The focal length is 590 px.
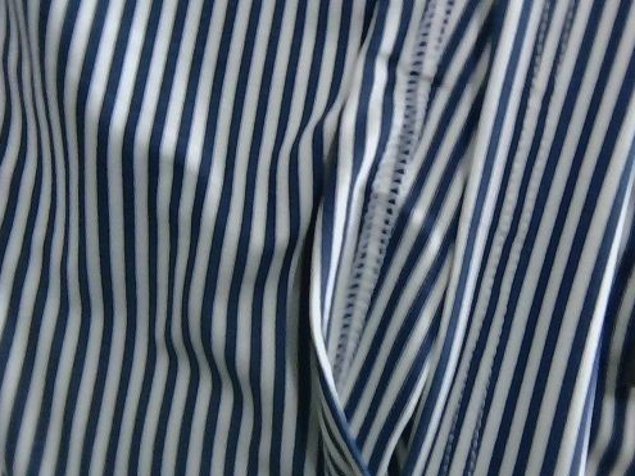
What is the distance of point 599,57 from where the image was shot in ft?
0.482

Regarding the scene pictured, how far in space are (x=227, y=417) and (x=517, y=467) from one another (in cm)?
7.2

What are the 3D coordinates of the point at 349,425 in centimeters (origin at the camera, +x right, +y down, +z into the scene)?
(0.8, 4.6, 14.5)

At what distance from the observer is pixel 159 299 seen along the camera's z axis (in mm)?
153

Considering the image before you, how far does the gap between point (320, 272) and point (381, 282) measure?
0.052 feet

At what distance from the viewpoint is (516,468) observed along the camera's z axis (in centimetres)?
14.1

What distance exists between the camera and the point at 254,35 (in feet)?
0.509

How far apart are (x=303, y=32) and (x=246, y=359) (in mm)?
86

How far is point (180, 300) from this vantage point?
151 mm

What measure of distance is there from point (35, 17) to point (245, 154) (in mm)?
60

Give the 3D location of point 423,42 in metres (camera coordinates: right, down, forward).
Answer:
(0.027, -0.050, 0.152)

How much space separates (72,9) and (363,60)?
0.071 metres

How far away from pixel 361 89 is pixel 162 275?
0.225ft

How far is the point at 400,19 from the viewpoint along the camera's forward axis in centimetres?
15.1

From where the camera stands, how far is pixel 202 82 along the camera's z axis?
15.3 cm

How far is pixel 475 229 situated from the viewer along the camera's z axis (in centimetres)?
14.4

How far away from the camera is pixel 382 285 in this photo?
14.6cm

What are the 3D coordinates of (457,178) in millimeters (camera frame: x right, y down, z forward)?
(35, -15, 147)
